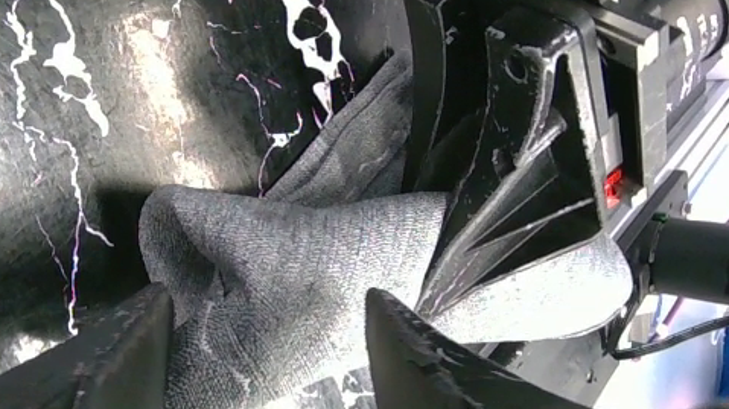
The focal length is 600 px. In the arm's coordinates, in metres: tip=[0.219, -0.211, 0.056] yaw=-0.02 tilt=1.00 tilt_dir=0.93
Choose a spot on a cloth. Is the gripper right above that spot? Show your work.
Cloth: at (270, 274)
Where the gripper would land: (186, 279)
Offset right in the picture ≈ 0.014 m
Offset up in the picture ≈ 0.003 m
Picture right, in the arm's axes = (cos(yaw), sin(yaw)) = (cos(-0.02), sin(-0.02)) = (1.000, -0.020)
Picture up, in the arm's axes = (-sin(yaw), cos(yaw)) = (0.020, 1.000)
Move = offset right × picture right + offset up × picture up = 0.014 × (1.000, -0.020) + 0.003 × (0.020, 1.000) = (0.014, 0.003) m
New position = tip + move = (0.219, -0.211) + (0.014, 0.003) = (0.233, -0.208) m
Distance to move = √(0.014² + 0.003²) = 0.014 m
Lined up (within 0.02 m)? 0.014 < 0.02, so yes
